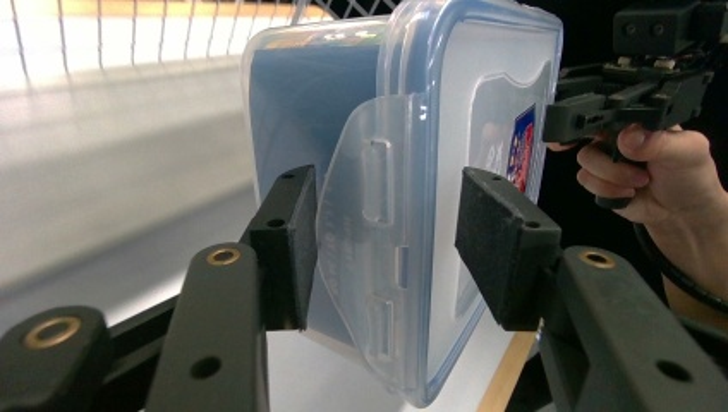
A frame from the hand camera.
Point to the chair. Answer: I'd need a view that shows the chair, and this one doesn't.
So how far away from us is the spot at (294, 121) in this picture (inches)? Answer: 5.9 inches
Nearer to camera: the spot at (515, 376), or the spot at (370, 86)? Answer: The spot at (370, 86)
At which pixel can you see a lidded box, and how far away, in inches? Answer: (447, 155), 5.4 inches
